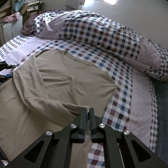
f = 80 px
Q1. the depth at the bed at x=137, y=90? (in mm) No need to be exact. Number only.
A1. 451

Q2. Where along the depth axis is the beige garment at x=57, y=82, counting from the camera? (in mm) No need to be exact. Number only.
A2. 327

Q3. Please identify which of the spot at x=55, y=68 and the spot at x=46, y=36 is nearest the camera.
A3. spot at x=55, y=68

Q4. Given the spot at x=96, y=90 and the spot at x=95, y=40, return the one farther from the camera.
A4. spot at x=95, y=40

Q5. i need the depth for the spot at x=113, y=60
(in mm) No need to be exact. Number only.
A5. 542

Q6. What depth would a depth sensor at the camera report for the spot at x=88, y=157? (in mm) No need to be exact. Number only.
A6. 187

